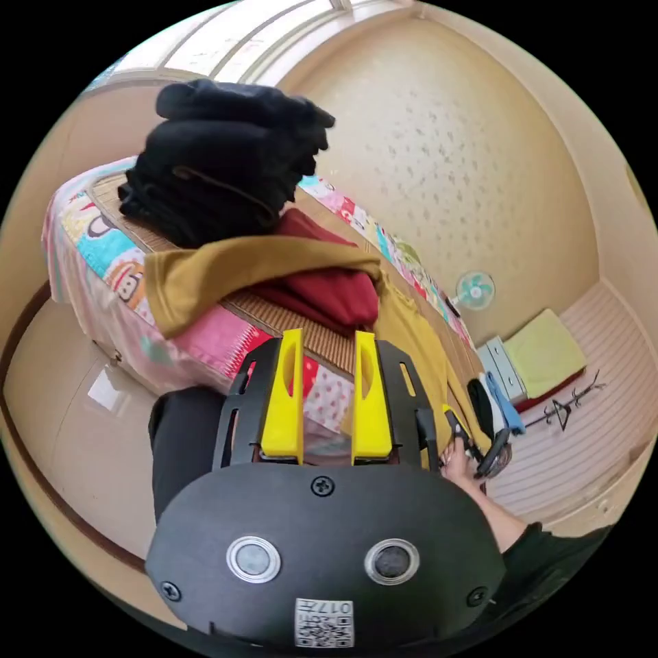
Which is farther away in this picture, the spot at <329, 288> or the spot at pixel <470, 350>?
Answer:
The spot at pixel <470, 350>.
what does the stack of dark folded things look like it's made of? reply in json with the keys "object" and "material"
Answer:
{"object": "stack of dark folded things", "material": "fabric"}
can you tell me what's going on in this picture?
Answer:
a fisheye view from behind a black gripper with yellow jaws shows clothes being handled on a bed, with a stack of dark folded clothes, a mustard garment and a dark red one.
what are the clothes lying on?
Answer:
they're on a bed with a woven mat and a colourful patterned cover.
Is the spot at pixel <184, 266> more than 0.09 m from where the picture was taken?
Answer:
Yes.
